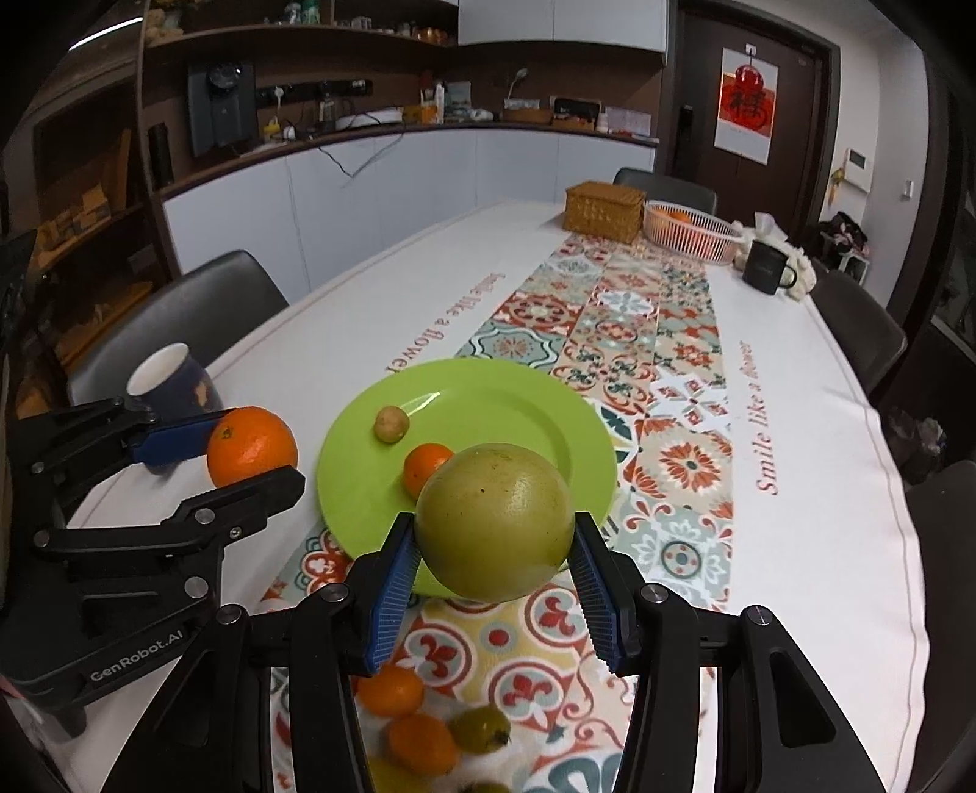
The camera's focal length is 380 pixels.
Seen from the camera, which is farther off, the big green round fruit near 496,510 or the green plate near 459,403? The green plate is more distant.
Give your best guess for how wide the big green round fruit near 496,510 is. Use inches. Something like 1.8 inches.
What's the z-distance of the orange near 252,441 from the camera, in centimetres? 12.3 centimetres.
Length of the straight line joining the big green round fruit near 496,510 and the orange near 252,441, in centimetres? ~9.8 centimetres
